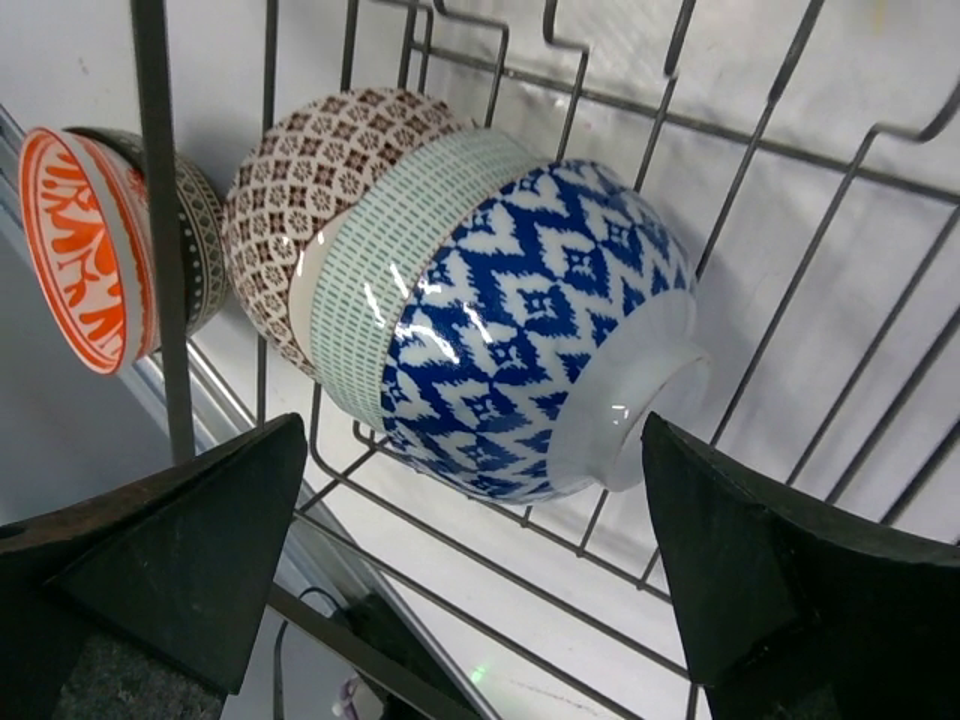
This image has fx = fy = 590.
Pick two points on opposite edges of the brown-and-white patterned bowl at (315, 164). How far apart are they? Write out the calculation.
Real size ≈ 8.9 cm
Edge pixels: (248, 315), (392, 89)
Size in pixels = √((392 - 248)² + (315 - 89)²) = 268 px
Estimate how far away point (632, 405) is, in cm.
15.1
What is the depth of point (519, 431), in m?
0.15
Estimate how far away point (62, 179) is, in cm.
29.2
